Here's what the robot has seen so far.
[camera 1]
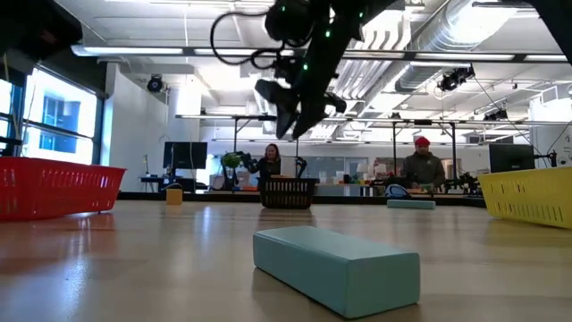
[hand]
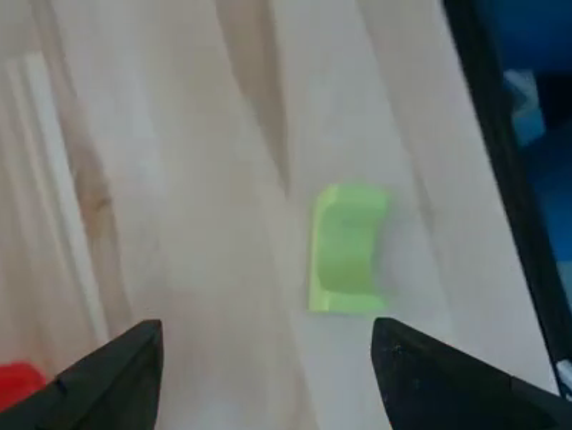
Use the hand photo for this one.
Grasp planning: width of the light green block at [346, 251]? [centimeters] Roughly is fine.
3
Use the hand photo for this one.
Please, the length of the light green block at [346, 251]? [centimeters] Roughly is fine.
6
